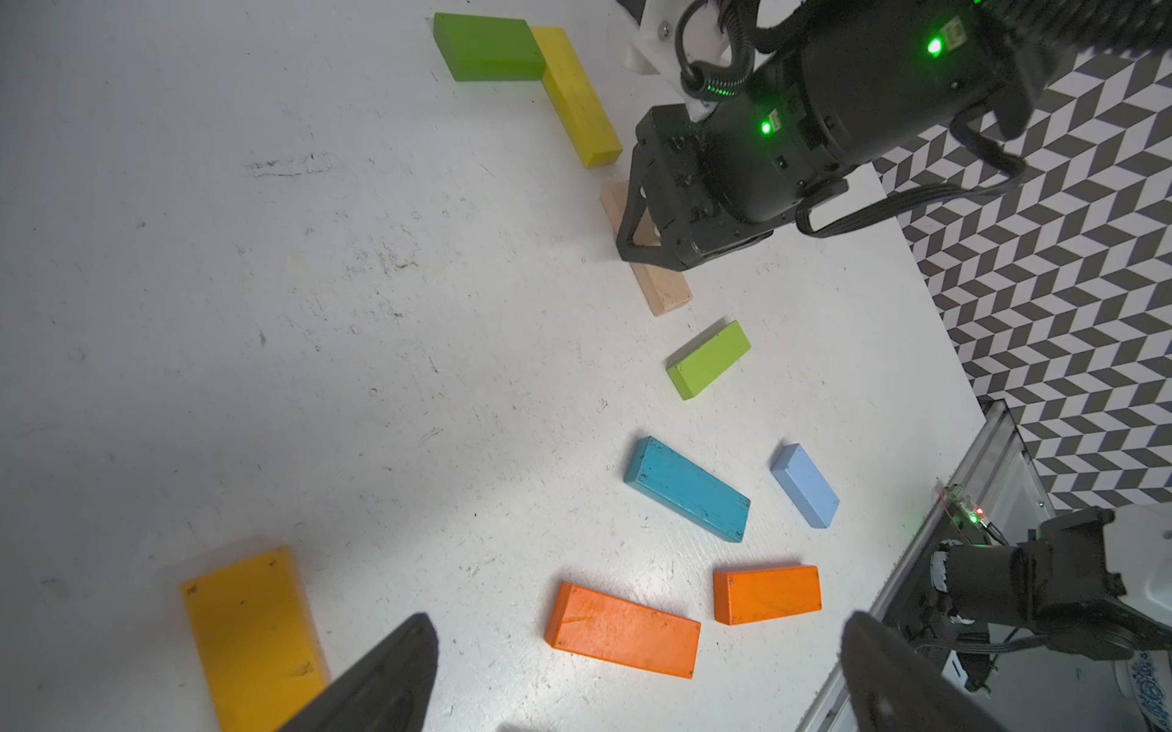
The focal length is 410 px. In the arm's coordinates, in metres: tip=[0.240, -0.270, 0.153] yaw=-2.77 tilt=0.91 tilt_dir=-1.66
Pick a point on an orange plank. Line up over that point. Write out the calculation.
Orange plank: at (625, 631)
Going straight down, the gripper lands at: (487, 574)
Error right in the image ≈ 0.075 m
Error up in the image ≈ -0.029 m
Image right, in the arm's axes = (cos(yaw), sin(yaw)) = (cos(-2.77), sin(-2.77)) = (-0.932, -0.363)
Image up, in the arm's axes = (-sin(yaw), cos(yaw)) = (0.363, -0.932)
Move = error right × image right + error up × image up = 0.075 × (-0.932, -0.363) + (-0.029) × (0.363, -0.932) = (-0.080, 0.000) m
New position = tip + move = (0.240, -0.270) + (-0.080, 0.000) = (0.160, -0.270) m
Length of the move = √((-0.080)² + 0.000²) = 0.080 m
Lined up before moving (within 0.02 m)? 0.080 ≥ 0.02, so no
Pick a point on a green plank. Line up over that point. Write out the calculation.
Green plank: at (488, 48)
Going straight down, the gripper lands at: (487, 574)
Error right in the image ≈ -0.033 m
Error up in the image ≈ 0.289 m
Image right, in the arm's axes = (cos(yaw), sin(yaw)) = (cos(-2.77), sin(-2.77)) = (-0.932, -0.363)
Image up, in the arm's axes = (-sin(yaw), cos(yaw)) = (0.363, -0.932)
Move = error right × image right + error up × image up = -0.033 × (-0.932, -0.363) + 0.289 × (0.363, -0.932) = (0.136, -0.257) m
New position = tip + move = (0.240, -0.270) + (0.136, -0.257) = (0.376, -0.527) m
Length of the move = √(0.136² + (-0.257)²) = 0.291 m
Lined up before moving (within 0.02 m)? 0.291 ≥ 0.02, so no
